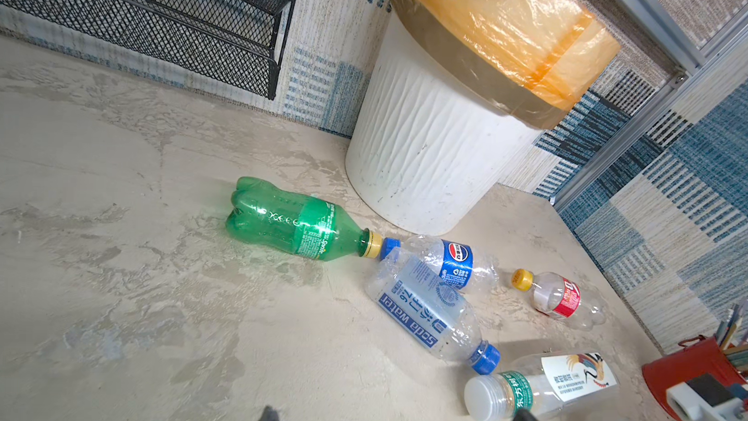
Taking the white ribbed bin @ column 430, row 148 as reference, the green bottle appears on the left side in the photo.
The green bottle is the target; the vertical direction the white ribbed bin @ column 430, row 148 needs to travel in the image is down.
